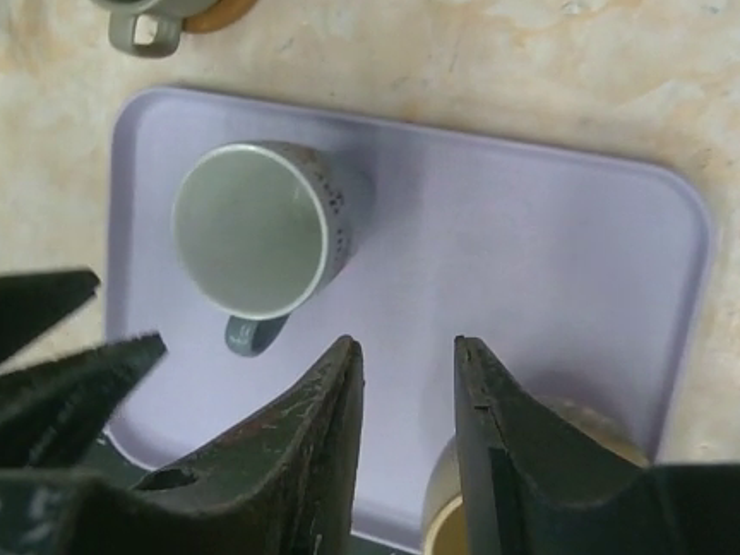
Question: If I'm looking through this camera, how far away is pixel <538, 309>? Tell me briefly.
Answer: Estimated at 31.7 cm.

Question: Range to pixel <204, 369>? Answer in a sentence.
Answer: It's 39.1 cm away.

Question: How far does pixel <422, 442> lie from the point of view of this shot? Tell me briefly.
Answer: Roughly 35.4 cm from the viewpoint.

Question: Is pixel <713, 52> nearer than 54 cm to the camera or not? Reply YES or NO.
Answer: YES

